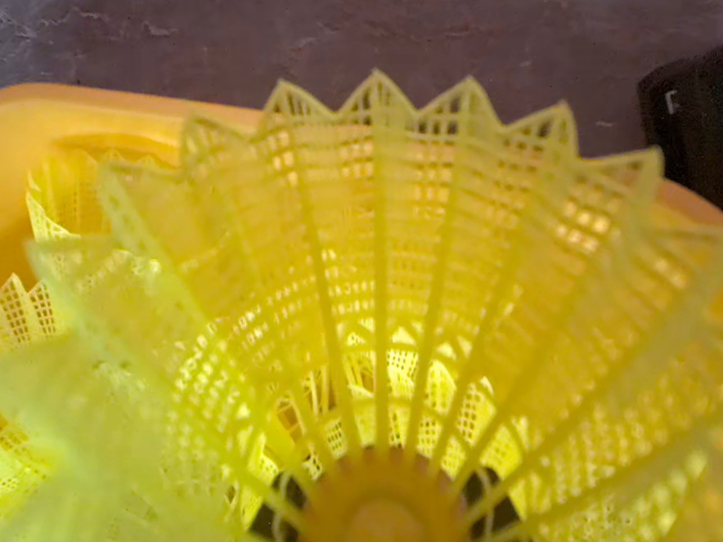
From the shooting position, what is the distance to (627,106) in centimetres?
17.7

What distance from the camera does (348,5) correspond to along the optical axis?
0.195 meters

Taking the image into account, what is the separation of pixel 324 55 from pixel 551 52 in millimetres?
82

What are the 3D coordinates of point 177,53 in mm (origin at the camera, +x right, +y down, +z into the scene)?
(-72, -81, 212)

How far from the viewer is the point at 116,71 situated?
219 mm

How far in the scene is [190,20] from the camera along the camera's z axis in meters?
0.210

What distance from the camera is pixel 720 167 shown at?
0.134 meters

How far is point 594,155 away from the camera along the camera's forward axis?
0.180 meters

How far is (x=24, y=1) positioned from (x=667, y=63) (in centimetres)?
25.4

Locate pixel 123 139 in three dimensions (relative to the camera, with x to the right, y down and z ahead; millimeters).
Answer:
(-72, -38, 168)

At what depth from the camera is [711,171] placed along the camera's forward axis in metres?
0.136

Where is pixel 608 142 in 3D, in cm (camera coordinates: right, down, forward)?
(8.4, -4.1, 17.9)

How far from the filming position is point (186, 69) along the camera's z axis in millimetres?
212

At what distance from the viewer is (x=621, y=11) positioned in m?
0.174
